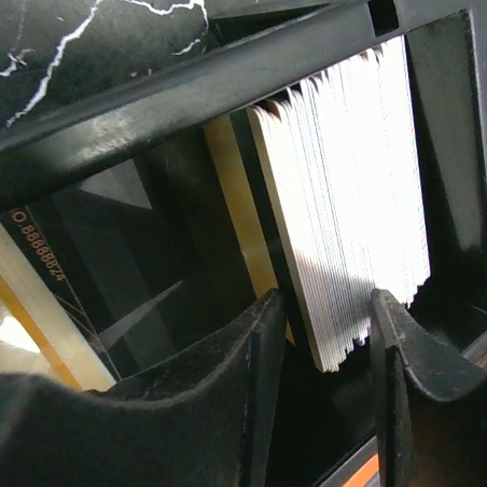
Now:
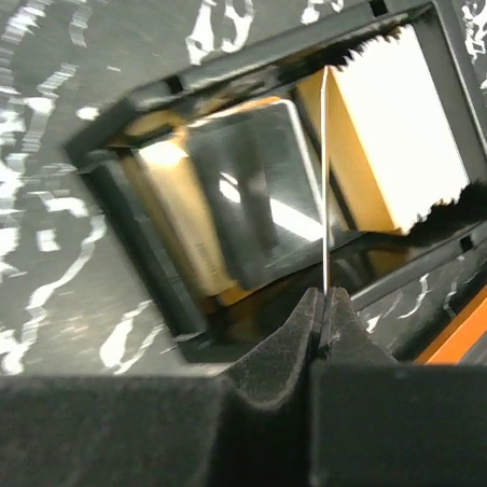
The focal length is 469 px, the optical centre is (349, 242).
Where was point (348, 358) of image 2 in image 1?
on the gripper
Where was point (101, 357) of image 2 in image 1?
out of view
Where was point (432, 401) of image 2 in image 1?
on the gripper
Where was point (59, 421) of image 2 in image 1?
on the gripper
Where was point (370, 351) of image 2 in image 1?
on the gripper
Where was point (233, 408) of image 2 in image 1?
on the gripper
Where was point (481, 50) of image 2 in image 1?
out of view
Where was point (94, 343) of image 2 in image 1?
out of view
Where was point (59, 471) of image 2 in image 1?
on the gripper
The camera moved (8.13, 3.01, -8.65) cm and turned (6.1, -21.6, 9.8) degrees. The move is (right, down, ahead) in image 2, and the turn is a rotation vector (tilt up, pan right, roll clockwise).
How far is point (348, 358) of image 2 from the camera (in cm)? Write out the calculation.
Same point in image 1: it moves with the camera, so can't triangulate
Depth ≈ 8.7 cm
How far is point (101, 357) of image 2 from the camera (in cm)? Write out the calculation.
Same point in image 1: out of view, so can't triangulate
Depth ≈ 25.0 cm
